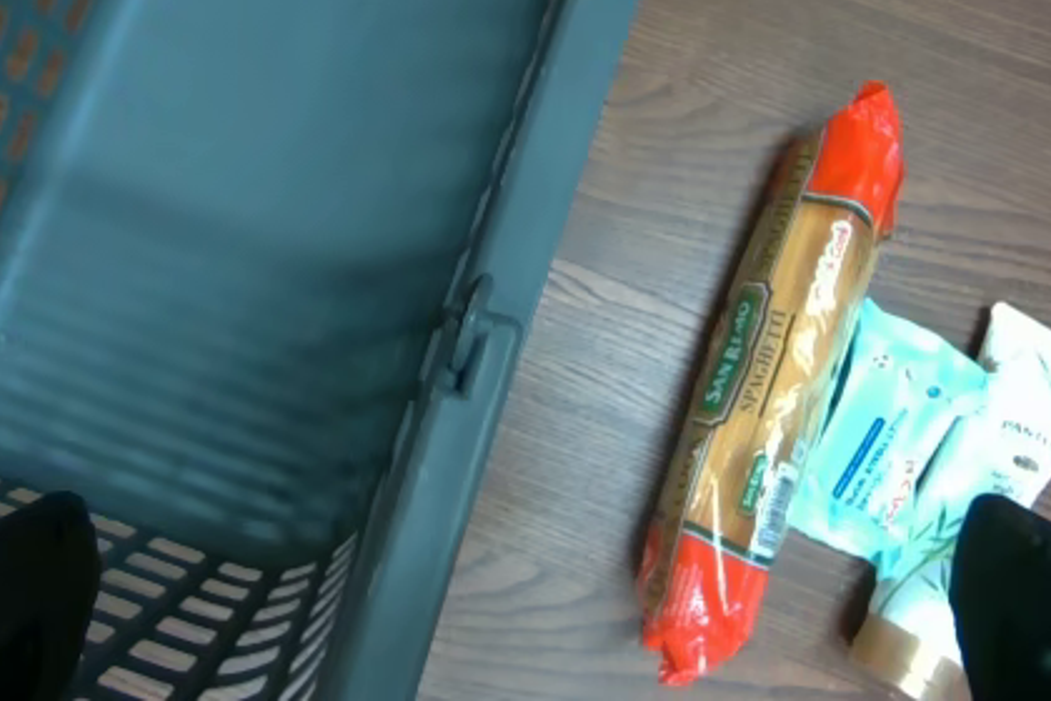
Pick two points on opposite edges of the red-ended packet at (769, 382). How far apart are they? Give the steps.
Actual size ~ 6.3 cm
Edges: (706, 360), (826, 402)
Size in the image = sqrt((826 - 706)**2 + (402 - 360)**2) = 127 px
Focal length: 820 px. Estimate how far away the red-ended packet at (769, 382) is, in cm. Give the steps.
Depth = focal length * actual size / size in the image = 820 * 6.3 / 127 = 40.7 cm
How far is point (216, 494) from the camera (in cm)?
40.9
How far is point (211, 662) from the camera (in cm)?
28.2
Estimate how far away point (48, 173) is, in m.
0.426
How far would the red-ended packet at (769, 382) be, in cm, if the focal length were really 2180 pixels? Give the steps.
Depth = focal length * actual size / size in the image = 2180 * 6.3 / 127 = 108.1 cm
